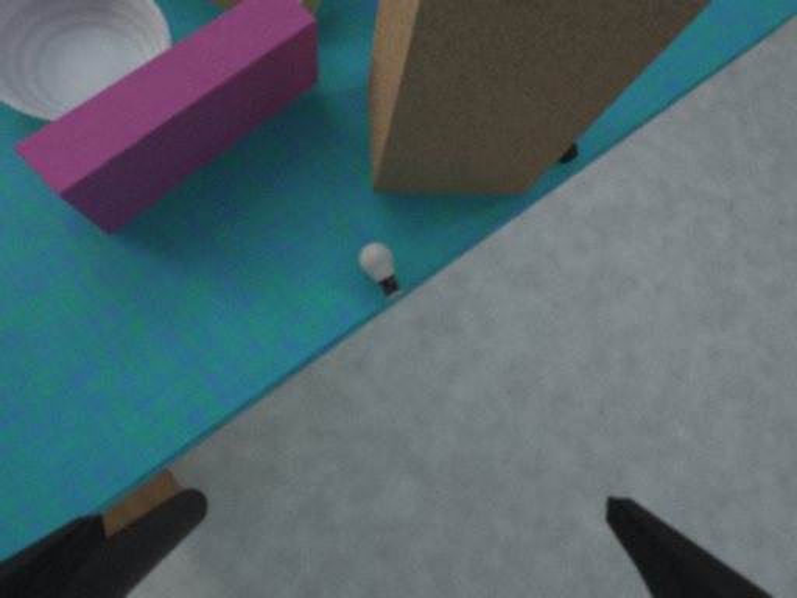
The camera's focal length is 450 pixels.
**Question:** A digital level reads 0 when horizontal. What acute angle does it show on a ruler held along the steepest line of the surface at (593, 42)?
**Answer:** 90 degrees.

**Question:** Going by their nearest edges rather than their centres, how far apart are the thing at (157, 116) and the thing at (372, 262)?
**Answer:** 0.105 meters.

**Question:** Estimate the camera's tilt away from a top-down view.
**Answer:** 16 degrees.

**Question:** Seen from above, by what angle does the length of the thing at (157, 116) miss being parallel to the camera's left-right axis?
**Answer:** 46 degrees.

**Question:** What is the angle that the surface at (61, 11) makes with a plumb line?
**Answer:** 48 degrees.

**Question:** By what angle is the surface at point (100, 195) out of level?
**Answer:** 90 degrees.

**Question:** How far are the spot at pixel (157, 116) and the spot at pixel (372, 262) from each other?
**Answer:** 0.130 meters.

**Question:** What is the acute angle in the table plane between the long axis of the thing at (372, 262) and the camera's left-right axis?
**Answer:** 62 degrees.

